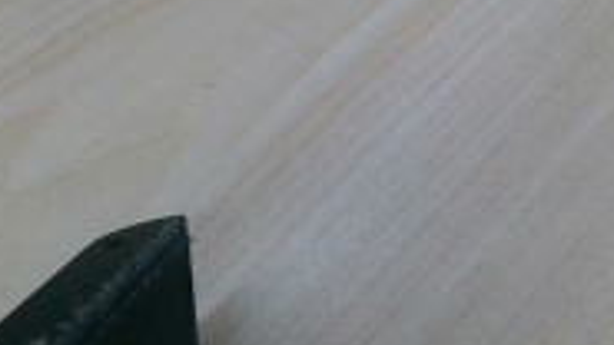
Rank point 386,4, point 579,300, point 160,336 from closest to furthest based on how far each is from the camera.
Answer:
point 160,336 → point 579,300 → point 386,4

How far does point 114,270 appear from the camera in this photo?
7.7 cm

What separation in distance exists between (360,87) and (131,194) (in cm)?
4.2

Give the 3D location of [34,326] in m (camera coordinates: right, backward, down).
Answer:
(-0.024, -0.068, 0.014)

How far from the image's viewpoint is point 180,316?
0.282 ft

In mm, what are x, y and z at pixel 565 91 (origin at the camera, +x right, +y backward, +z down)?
(45, -122, -14)

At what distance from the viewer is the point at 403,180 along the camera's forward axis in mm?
117

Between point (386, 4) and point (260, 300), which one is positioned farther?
point (386, 4)

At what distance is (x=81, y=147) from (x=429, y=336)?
0.218ft

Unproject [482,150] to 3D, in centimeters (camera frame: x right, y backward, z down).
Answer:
(2.9, -11.7, -0.4)

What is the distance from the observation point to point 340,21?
5.33 inches

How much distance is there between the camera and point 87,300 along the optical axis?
7.2cm

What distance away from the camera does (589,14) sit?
12.9cm

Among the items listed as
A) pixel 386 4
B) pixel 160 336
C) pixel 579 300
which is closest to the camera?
pixel 160 336

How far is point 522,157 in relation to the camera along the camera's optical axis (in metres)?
0.12

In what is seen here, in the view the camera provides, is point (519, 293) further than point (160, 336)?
Yes

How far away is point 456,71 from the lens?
0.13 m

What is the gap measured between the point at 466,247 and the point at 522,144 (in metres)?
0.02

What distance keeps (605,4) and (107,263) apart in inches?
3.97

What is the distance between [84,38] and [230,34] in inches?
1.05

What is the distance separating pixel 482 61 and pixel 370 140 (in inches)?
1.02

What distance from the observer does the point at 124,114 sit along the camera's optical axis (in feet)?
0.43
